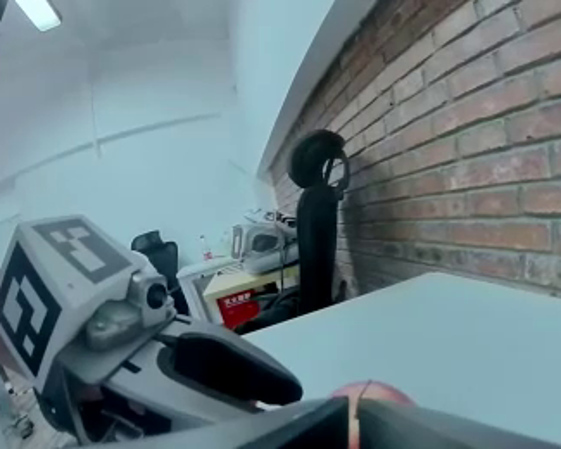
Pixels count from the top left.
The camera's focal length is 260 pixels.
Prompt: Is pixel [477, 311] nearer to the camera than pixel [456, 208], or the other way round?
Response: pixel [477, 311]

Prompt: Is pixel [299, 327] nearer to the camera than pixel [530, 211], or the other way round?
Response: pixel [530, 211]

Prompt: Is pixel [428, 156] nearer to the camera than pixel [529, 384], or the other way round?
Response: pixel [529, 384]

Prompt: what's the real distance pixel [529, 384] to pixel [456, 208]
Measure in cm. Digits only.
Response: 38.7

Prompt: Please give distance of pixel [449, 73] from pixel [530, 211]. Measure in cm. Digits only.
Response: 31.2

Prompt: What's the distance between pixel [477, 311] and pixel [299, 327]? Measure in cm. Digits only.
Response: 31.4

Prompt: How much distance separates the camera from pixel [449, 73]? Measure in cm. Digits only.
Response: 42.0

